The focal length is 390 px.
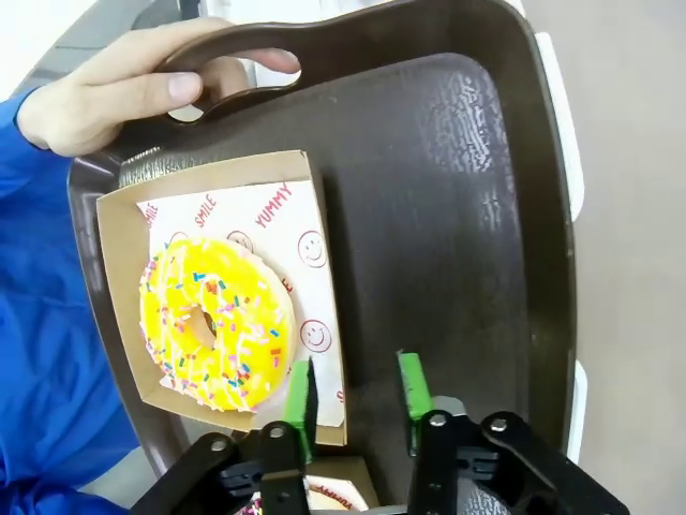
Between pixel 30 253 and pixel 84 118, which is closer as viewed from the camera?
pixel 84 118

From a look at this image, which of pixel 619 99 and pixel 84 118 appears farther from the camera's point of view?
pixel 619 99

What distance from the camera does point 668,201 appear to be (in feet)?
0.90

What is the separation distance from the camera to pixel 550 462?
80 mm

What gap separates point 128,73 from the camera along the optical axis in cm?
16.5

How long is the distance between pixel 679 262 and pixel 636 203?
0.258 feet

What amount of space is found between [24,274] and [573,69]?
1.943ft

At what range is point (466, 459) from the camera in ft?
0.31

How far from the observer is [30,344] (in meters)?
0.30

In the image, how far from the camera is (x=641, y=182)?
281 mm

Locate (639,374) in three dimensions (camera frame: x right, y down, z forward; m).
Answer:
(0.311, 0.117, 0.310)

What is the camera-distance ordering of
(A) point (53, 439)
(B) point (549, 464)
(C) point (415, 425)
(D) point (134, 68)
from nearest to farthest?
1. (B) point (549, 464)
2. (C) point (415, 425)
3. (D) point (134, 68)
4. (A) point (53, 439)

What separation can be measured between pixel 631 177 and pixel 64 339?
23.51 inches

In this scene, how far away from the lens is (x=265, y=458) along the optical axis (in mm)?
91

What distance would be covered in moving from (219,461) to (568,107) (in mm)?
370

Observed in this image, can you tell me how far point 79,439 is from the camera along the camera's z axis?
0.35 m

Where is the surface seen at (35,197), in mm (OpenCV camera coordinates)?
(-370, -78, 360)

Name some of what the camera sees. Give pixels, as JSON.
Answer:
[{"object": "tan box", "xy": [127, 215]}, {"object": "yellow-iced donut", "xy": [217, 325]}]
